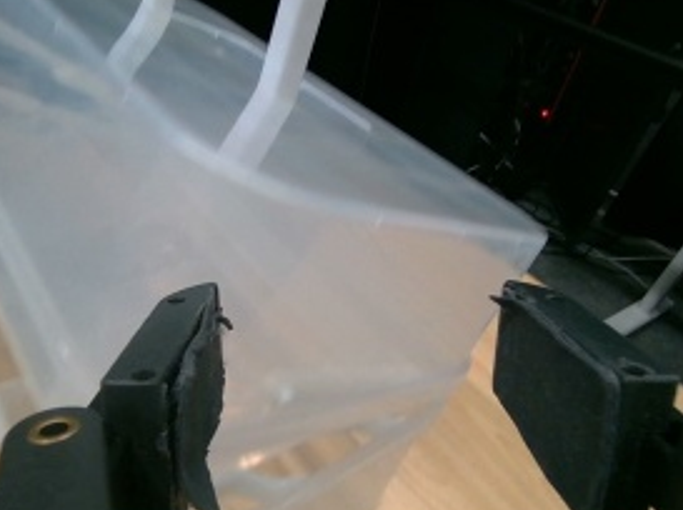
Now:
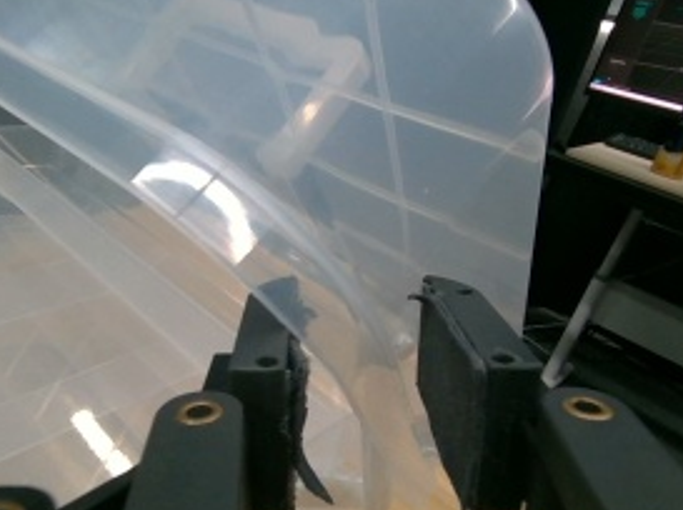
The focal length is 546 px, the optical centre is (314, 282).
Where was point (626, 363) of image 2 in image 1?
out of view
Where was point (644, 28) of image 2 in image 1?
out of view
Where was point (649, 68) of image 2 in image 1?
out of view
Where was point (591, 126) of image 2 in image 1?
out of view
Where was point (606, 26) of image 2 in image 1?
out of view
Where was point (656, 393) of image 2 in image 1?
out of view
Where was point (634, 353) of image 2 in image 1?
out of view
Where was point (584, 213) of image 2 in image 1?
out of view
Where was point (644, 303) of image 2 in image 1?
out of view
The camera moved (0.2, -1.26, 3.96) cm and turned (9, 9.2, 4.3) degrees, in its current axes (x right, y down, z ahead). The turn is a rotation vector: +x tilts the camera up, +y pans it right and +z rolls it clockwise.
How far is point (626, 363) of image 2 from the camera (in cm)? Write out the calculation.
Match in image 1: out of view, so can't triangulate
Estimated depth ≈ 187.3 cm
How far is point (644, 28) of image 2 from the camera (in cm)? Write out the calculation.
Match in image 1: out of view, so can't triangulate
Estimated depth ≈ 128.7 cm
